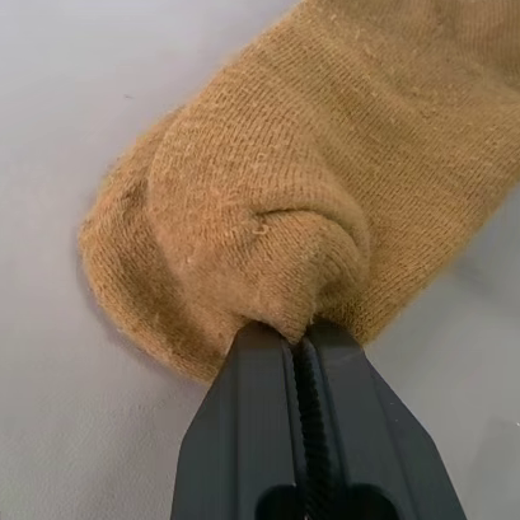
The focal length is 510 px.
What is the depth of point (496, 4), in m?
0.15
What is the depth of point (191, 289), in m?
0.10
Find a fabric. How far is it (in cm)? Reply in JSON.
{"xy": [343, 157], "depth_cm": 11.6}
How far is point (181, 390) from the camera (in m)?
0.10
